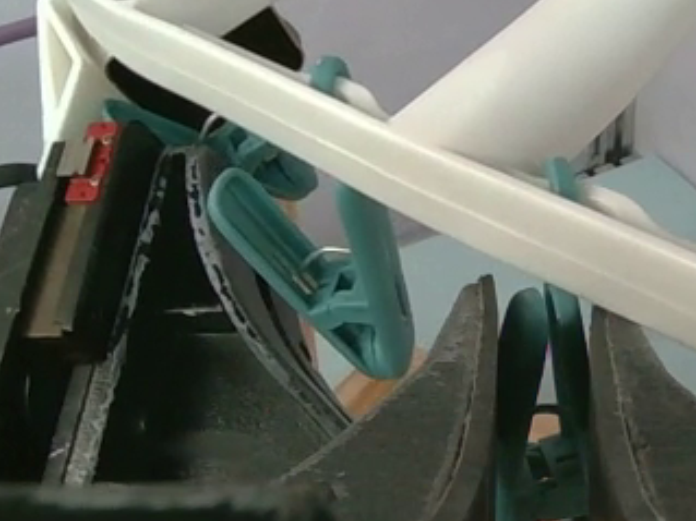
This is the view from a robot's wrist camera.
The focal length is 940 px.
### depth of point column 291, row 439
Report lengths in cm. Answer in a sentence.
The distance from the camera to point column 291, row 439 is 19.7 centimeters.

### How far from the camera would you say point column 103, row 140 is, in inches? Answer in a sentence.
Measured from the camera, point column 103, row 140 is 8.2 inches away.

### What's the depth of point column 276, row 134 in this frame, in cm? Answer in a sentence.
The depth of point column 276, row 134 is 16.2 centimeters.

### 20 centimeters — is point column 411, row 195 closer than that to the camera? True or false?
True

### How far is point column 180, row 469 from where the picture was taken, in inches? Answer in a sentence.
From the lens, point column 180, row 469 is about 7.8 inches away.

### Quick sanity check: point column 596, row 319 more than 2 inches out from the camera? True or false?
True

